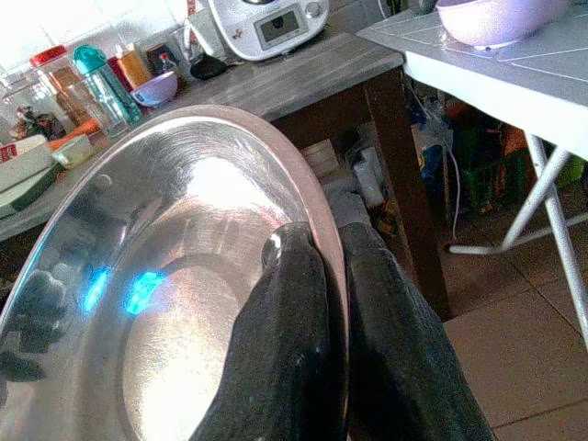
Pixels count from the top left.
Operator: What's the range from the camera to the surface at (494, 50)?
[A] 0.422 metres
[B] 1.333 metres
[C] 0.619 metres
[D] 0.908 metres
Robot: A
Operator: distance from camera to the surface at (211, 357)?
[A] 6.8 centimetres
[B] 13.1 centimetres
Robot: B
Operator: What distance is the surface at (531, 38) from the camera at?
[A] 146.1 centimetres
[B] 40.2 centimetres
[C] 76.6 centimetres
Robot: B
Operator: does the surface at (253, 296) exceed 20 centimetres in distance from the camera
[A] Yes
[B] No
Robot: B
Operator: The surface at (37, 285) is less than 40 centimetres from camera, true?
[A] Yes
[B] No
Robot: A
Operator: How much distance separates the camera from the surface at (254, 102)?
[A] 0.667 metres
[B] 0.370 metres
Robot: A
